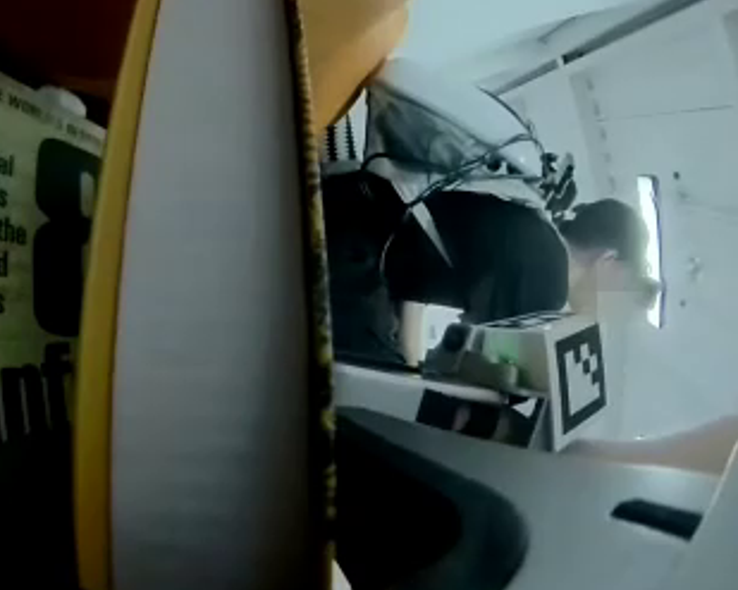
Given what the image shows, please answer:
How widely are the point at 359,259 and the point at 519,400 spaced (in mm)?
517

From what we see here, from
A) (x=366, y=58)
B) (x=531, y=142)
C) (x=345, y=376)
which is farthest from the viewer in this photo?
(x=531, y=142)

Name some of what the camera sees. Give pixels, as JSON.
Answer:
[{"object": "white page block", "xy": [204, 273]}]

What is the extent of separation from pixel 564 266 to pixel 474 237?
19.9 cm

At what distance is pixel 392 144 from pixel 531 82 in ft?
14.217

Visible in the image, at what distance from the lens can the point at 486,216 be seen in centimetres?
71.1

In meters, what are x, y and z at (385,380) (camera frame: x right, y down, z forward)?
(0.008, 0.040, 0.173)

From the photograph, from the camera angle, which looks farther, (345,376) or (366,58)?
(366,58)

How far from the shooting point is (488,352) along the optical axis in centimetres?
23.7

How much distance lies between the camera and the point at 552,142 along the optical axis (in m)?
4.283

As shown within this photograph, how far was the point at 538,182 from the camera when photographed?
0.723 meters

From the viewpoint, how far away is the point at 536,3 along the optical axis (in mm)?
1205

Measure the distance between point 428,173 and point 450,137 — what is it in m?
0.078

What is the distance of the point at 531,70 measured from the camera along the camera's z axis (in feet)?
11.938

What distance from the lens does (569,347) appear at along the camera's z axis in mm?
206

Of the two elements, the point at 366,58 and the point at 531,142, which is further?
the point at 531,142

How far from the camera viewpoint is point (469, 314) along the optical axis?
0.763 metres

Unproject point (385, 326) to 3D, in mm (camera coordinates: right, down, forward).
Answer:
(34, 62, 752)
